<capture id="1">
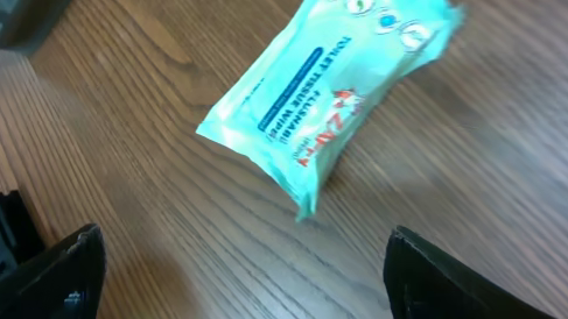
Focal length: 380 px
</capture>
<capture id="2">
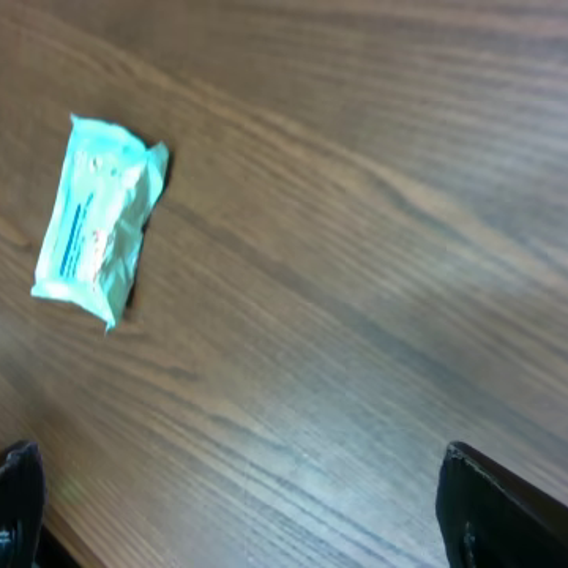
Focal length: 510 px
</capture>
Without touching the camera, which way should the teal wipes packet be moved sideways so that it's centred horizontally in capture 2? right
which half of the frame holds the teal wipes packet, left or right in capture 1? right
